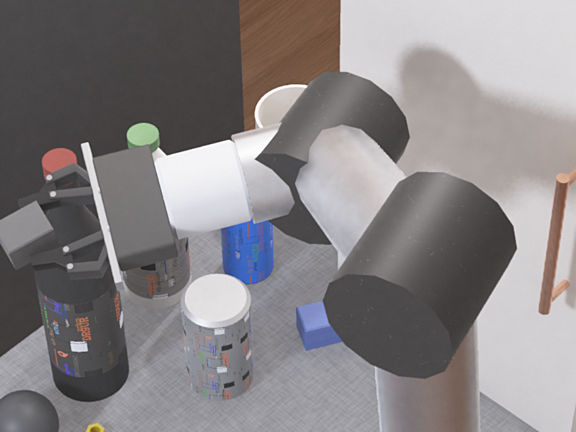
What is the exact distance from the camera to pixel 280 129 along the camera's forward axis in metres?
1.442

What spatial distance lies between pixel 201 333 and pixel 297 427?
14.3 centimetres

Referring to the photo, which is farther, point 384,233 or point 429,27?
point 429,27

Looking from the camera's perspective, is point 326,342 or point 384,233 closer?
point 384,233

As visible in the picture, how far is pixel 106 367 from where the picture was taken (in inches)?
69.75

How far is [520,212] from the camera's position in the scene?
1.588 meters

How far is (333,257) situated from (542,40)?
0.540 m

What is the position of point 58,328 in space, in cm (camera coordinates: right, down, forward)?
(-21.5, 10.6, 172.4)

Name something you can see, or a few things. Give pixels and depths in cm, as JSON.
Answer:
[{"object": "bottle", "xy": [81, 308], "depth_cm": 169.6}, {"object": "can", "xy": [218, 336], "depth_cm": 172.2}]

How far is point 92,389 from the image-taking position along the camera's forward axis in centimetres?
178.8

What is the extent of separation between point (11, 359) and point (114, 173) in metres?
0.443

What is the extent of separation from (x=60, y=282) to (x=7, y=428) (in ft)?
0.502

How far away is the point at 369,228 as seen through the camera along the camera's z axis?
1236 mm

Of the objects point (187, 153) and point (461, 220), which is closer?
point (461, 220)

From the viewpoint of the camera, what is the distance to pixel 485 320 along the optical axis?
1.722 m

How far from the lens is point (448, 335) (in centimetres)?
118.4

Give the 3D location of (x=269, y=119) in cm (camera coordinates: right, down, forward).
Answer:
(-2.0, -10.4, 198.0)

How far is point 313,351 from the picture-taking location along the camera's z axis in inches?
72.48
